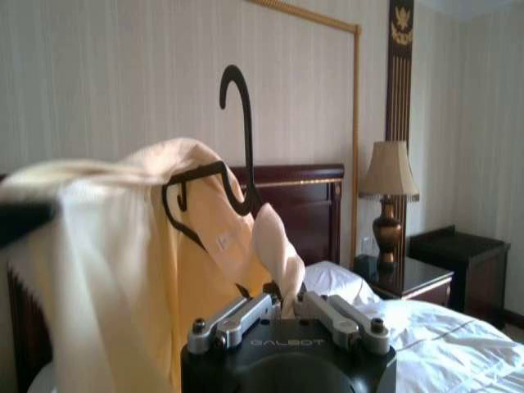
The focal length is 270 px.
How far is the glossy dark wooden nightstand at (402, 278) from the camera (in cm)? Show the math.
True span ≈ 56.4 cm
Edges: (374, 275), (449, 284)
Span in the image = √((449 - 374)² + (284 - 275)²) = 76 px
Depth = focal length × true span / span in the image = 270 × 56.4 / 76 = 200.4 cm
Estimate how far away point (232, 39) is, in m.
1.600
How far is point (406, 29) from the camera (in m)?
2.328
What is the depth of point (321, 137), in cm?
198.2
